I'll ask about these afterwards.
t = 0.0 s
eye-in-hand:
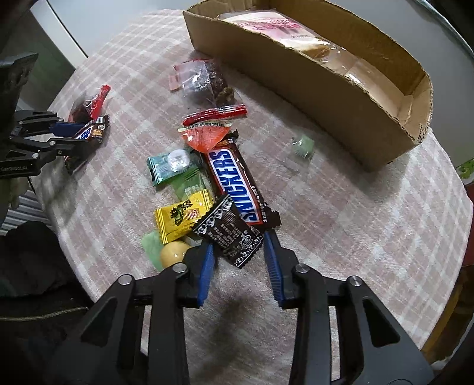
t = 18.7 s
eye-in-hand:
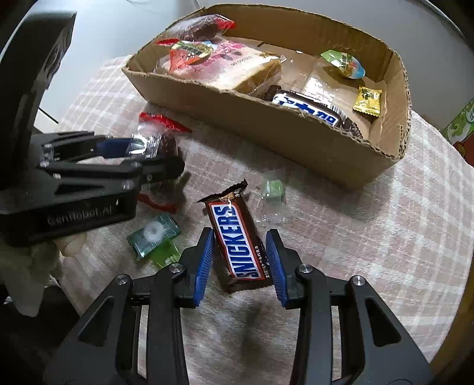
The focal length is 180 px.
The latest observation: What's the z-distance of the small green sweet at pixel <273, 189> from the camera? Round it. 13 cm
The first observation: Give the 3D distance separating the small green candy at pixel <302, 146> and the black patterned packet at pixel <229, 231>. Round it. 8 cm
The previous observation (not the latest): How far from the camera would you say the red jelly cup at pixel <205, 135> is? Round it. 12 cm
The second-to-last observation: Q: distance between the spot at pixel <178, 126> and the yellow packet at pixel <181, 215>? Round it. 8 cm
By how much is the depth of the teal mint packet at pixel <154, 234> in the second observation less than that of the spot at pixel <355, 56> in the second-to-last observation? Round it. 3 cm
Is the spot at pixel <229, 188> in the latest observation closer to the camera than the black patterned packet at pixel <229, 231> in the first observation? nope
